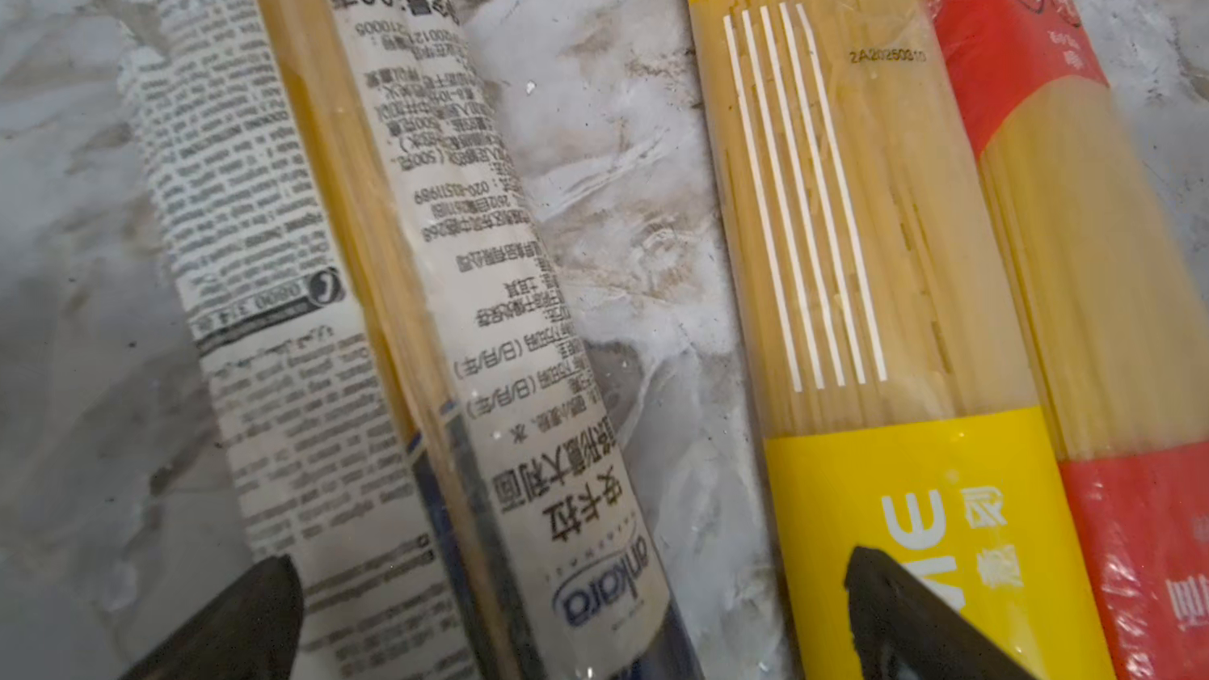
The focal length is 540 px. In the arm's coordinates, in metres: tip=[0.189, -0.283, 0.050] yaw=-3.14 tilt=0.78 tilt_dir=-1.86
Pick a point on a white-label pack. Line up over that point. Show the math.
White-label pack: pixel (315, 192)
Spot straight below the gripper: (550, 577)
Error right in the picture ≈ -0.051 m
Error up in the picture ≈ 0.071 m
Picture right, in the arm's axes = (cos(yaw), sin(yaw)) = (cos(-3.14), sin(-3.14)) = (-1.000, -0.002)
Picture up, in the arm's axes = (-sin(yaw), cos(yaw)) = (0.002, -1.000)
Move = error right × picture right + error up × picture up = -0.051 × (-1.000, -0.002) + 0.071 × (0.002, -1.000) = (0.051, -0.071) m
New position = tip + move = (0.189, -0.283) + (0.051, -0.071) = (0.240, -0.354) m
Distance to move = √(0.051² + (-0.071)²) = 0.087 m
Lined up before the move (within 0.02 m)? 0.087 ≥ 0.02, so no
